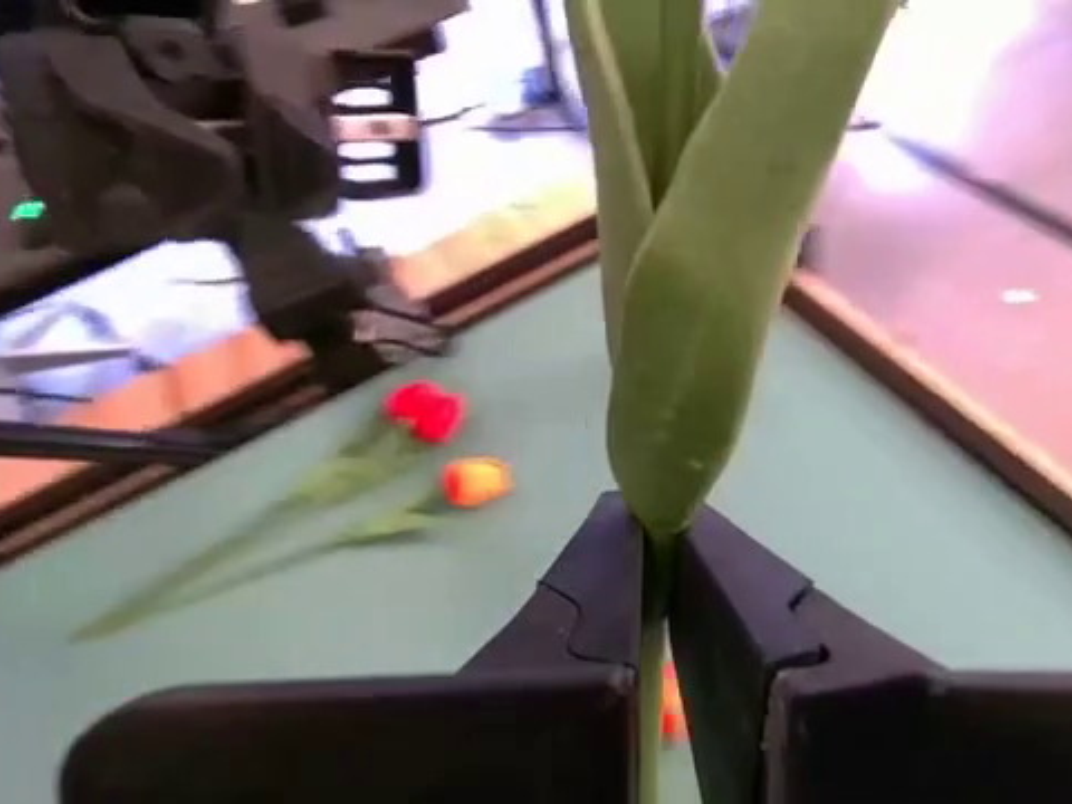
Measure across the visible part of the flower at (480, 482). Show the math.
True size ~ 5.4 cm
Edge pixels: (443, 482), (512, 482)
Apparent size = 512 - 443 = 69 px
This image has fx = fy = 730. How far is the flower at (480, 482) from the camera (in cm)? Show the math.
Distance = focal length * true size / apparent size = 730 * 5.4 / 69 = 57.1 cm
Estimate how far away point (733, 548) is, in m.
0.085
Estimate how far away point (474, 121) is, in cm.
277.5
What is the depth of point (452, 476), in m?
0.566
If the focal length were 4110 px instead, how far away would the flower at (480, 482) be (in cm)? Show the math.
Distance = focal length * true size / apparent size = 4110 * 5.4 / 69 = 321.7 cm
